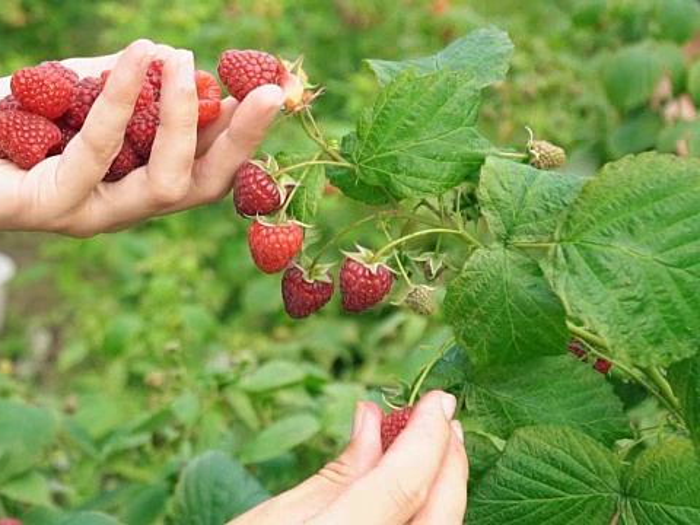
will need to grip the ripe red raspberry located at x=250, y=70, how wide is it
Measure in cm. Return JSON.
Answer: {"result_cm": 1.7}
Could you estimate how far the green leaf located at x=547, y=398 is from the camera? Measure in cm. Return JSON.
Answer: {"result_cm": 62.5}
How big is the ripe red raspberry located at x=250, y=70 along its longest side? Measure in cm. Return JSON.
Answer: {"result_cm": 2.6}
